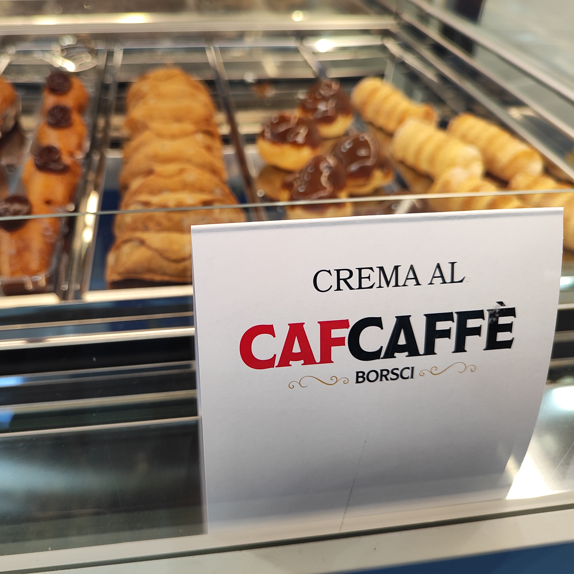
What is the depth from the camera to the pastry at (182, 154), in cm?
36.4
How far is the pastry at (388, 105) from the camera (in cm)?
46.5
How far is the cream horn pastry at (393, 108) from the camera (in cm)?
46.5
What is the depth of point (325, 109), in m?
0.490
